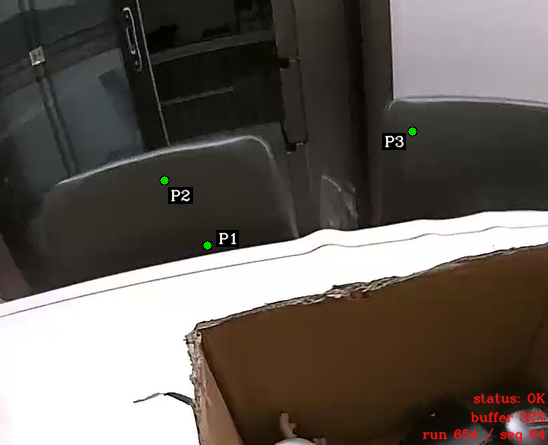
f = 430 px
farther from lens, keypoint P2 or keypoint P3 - Keypoint P3.
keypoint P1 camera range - 23.3 in.
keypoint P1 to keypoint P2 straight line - 4.3 in.
